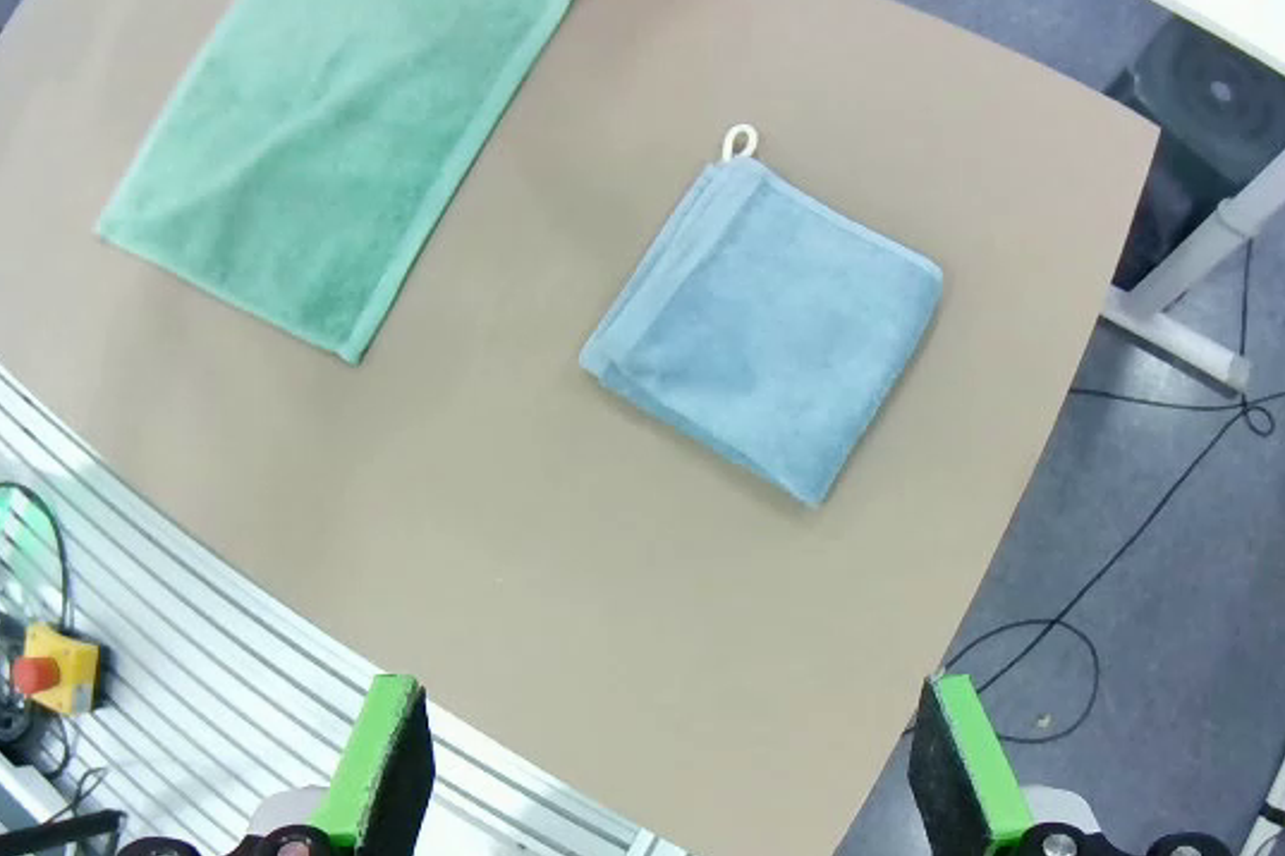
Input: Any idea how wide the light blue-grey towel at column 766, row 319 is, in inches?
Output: Looks like 7.1 in.
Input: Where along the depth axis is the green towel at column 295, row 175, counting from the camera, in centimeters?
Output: Around 62.2 cm.
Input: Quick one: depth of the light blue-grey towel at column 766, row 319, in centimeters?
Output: About 53.8 cm from the camera.
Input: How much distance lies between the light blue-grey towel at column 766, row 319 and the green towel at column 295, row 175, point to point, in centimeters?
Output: I get 39.4 cm.
